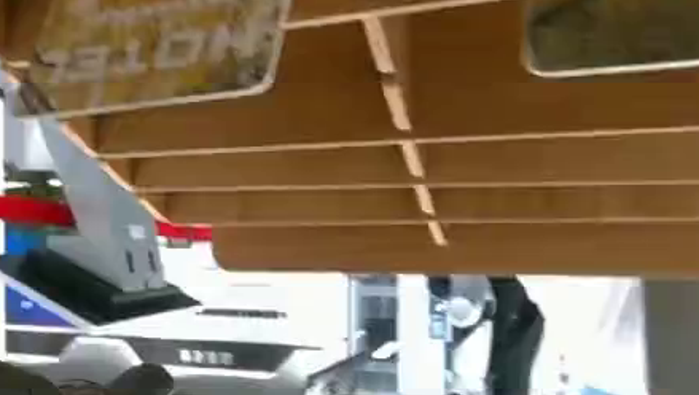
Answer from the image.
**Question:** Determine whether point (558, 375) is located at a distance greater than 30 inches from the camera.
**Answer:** Yes

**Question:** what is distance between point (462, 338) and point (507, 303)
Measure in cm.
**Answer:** Straight line: 17 centimetres.

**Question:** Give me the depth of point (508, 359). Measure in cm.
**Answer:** I'd estimate 196 centimetres.

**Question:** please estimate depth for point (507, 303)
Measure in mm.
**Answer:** Point (507, 303) sits about 1982 millimetres away.

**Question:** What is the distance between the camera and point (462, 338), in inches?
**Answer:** I'd estimate 76 inches.

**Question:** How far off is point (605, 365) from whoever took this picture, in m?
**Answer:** It's about 0.97 metres away.

